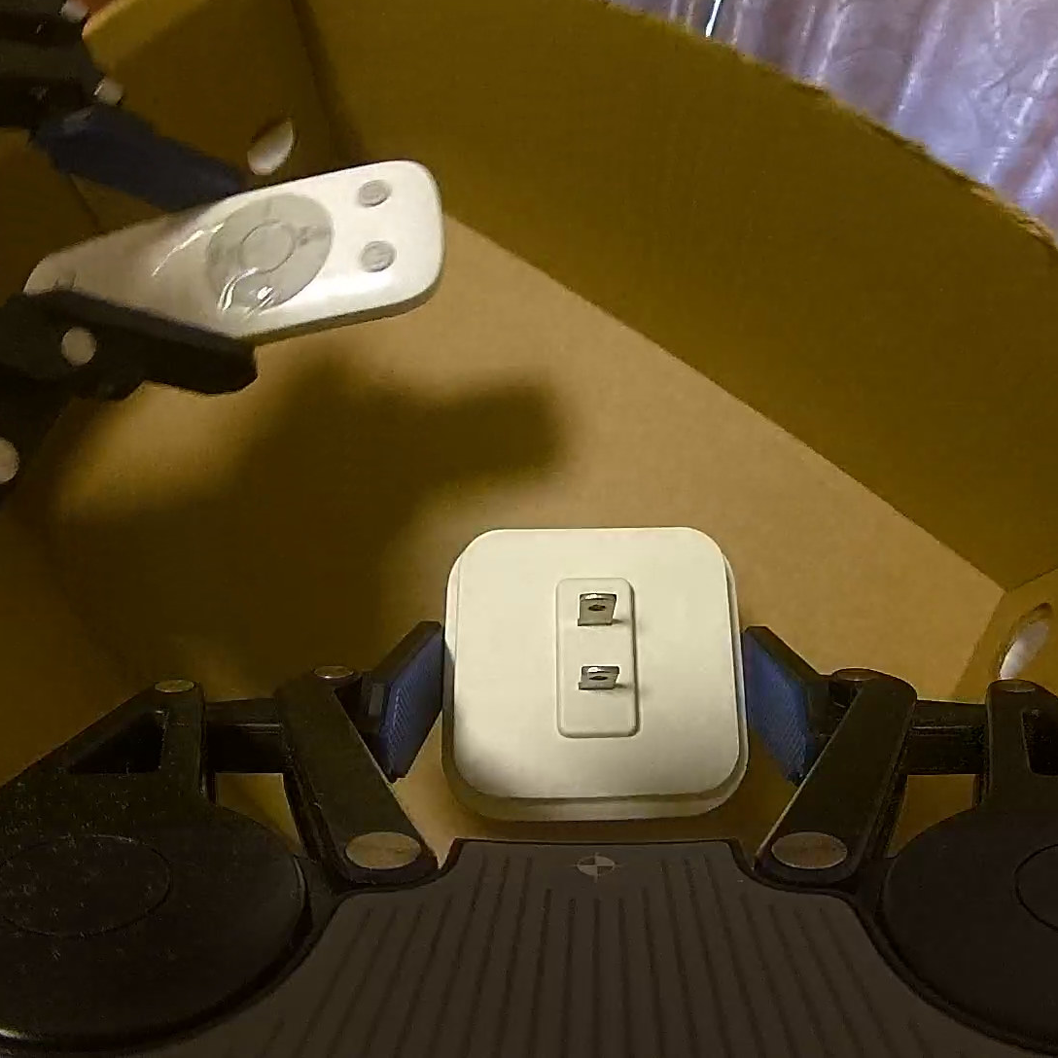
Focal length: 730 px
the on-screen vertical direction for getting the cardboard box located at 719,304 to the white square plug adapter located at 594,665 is down
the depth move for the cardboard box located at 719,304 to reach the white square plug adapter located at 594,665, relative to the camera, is closer
